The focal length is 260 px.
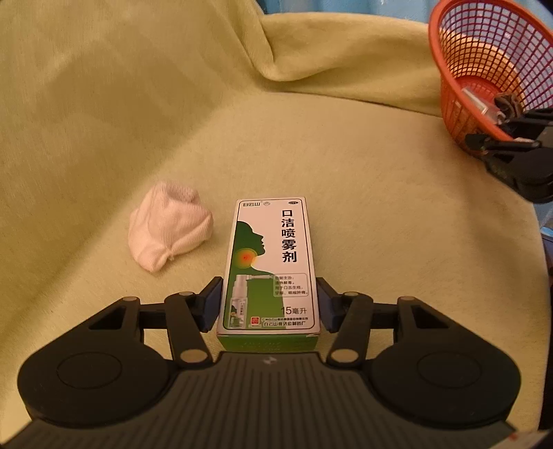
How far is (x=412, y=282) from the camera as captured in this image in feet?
0.607

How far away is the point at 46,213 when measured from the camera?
0.561ft

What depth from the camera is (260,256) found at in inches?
5.79

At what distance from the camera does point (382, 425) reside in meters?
0.036

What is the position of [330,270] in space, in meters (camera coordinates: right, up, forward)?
(0.049, -0.040, 0.204)

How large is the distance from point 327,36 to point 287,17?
0.289ft

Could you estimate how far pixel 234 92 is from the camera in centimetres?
42.7

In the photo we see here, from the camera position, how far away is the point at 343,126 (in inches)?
14.10

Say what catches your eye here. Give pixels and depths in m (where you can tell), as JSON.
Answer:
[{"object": "basket", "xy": [476, 69]}, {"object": "yellow-green blanket", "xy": [138, 138], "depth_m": 0.265}, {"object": "white balled sock", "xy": [169, 230]}]

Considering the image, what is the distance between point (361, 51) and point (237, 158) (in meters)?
0.297

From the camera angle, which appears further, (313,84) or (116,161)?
(313,84)

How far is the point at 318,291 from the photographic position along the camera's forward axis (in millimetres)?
128

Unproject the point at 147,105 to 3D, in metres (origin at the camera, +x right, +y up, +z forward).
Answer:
(-0.145, 0.136, 0.264)

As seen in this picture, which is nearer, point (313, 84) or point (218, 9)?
point (218, 9)

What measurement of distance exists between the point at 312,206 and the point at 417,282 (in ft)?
0.404

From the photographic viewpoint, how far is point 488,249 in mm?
189

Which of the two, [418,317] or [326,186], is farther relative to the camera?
[326,186]

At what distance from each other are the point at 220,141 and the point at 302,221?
239 mm
